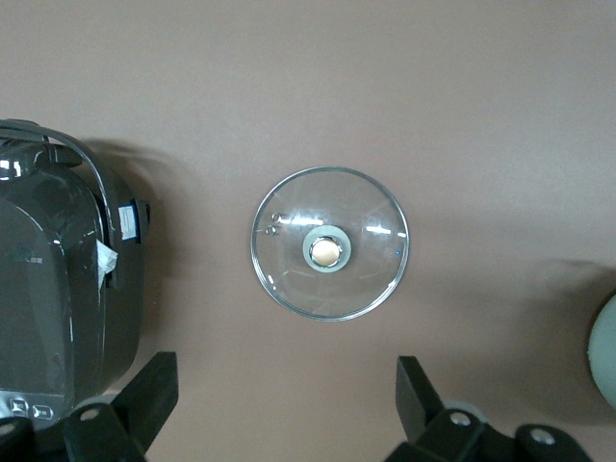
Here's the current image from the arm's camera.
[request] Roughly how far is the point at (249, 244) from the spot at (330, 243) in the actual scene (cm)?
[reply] 14.3 centimeters
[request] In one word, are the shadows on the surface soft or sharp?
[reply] Soft
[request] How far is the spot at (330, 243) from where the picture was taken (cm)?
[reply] 51.5 centimeters
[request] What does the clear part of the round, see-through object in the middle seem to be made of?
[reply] Clear glass
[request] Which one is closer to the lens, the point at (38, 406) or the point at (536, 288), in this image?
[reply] the point at (38, 406)
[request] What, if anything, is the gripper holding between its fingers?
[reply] The gripper isn't holding anything.
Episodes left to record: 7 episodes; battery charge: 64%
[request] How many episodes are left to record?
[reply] There are 7 episodes left to record.
